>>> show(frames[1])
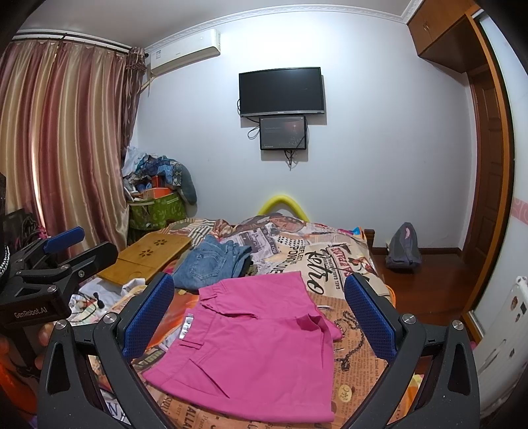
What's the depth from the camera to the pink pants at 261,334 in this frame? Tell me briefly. Approximately 0.36 m.
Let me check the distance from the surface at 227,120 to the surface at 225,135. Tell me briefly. It comes to 0.14 m.
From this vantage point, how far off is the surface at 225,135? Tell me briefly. Estimated at 1.77 m.
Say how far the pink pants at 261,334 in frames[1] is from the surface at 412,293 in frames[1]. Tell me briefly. I get 1.39 m.
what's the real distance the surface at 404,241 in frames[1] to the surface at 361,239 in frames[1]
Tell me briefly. 0.74 m
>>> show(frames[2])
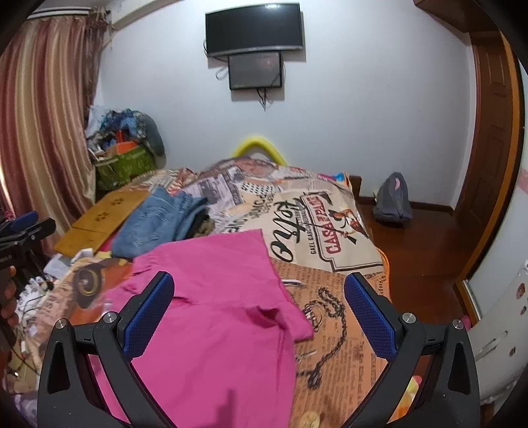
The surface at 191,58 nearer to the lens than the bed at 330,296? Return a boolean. False
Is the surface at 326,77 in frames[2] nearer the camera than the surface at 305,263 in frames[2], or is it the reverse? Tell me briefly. I'd say the surface at 305,263 in frames[2].
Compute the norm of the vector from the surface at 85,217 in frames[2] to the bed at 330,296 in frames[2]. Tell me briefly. Best guess: 1.09 m.
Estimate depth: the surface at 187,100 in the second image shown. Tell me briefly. That's 1.44 m.
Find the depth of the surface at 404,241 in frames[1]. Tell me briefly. I'd say 1.40 m.
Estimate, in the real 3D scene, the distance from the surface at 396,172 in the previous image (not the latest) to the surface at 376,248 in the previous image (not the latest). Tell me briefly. Close to 0.74 m.
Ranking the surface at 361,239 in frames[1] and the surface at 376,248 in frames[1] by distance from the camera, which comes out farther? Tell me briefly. The surface at 376,248 in frames[1] is farther.
